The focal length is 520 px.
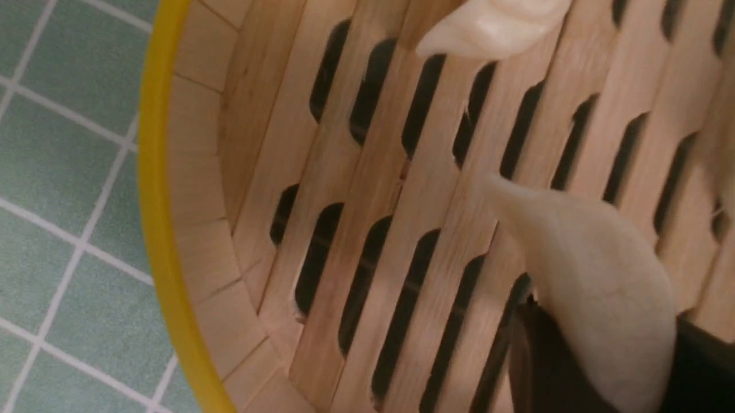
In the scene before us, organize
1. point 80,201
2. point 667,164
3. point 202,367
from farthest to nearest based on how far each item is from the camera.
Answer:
point 80,201
point 667,164
point 202,367

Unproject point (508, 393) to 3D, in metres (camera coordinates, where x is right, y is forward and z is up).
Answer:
(0.037, 0.150, -0.051)

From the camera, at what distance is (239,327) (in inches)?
5.50

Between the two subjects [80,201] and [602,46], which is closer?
[602,46]

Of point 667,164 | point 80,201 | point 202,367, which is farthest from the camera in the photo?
point 80,201

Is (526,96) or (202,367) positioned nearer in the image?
(202,367)

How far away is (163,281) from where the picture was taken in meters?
0.116

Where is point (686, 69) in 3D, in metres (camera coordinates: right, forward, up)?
(0.084, 0.143, 0.040)

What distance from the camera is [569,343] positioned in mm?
100

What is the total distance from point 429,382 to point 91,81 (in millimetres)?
153

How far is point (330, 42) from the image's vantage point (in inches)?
5.97

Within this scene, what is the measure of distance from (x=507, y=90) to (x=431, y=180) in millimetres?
33

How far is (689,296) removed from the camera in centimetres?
14.3

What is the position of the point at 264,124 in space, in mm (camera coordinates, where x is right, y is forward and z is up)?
(-33, 152, 27)

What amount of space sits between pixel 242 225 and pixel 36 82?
102 mm

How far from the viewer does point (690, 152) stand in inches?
5.62

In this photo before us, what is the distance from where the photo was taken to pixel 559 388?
0.276ft

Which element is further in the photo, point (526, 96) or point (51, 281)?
point (51, 281)

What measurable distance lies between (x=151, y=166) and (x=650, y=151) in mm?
129

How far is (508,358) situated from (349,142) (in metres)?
0.077

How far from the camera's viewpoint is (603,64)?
145mm

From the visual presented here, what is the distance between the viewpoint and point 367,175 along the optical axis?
15.2 centimetres

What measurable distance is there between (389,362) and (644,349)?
0.252ft
